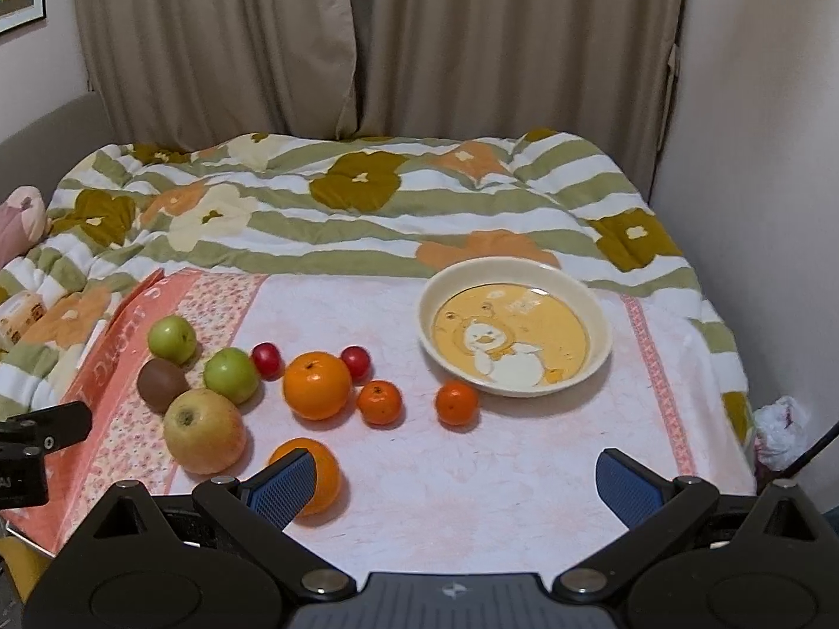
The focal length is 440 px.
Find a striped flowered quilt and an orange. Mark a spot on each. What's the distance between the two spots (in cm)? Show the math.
Striped flowered quilt: pixel (257, 202), depth ≈ 99.7 cm
Orange: pixel (316, 381), depth ≈ 35.5 cm
Gap in the image plane ≈ 54.8 cm
Depth gap = 99.7 − 35.5 = 64.2 cm
Total distance = √(gap in the image plane² + depth gap²) = √(54.8² + 64.2²) = 84.4 cm
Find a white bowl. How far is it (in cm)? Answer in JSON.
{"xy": [477, 272], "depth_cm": 50.1}
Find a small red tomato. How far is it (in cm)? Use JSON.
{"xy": [267, 360], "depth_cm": 40.0}
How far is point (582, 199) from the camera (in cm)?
106.9
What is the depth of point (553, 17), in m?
1.068
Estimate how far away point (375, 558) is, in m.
0.293
